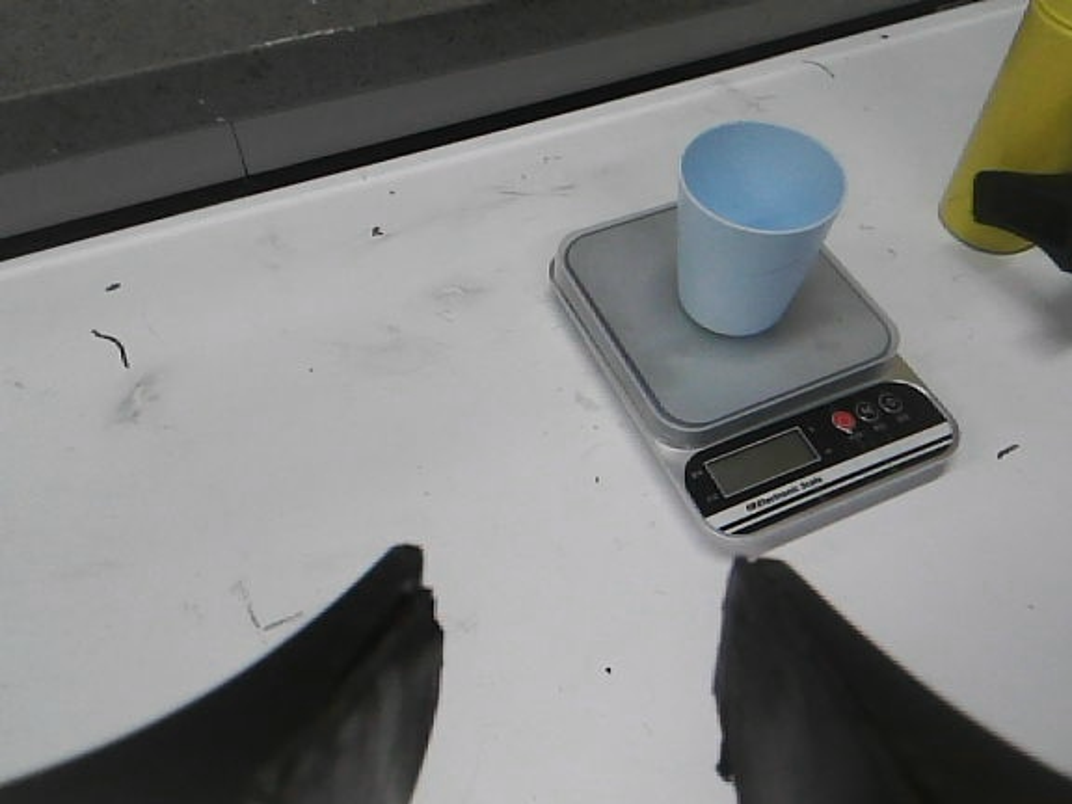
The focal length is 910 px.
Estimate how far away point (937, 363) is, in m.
0.507
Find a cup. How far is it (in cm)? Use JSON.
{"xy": [758, 185], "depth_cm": 45.0}
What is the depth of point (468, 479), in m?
0.446
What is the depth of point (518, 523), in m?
0.432
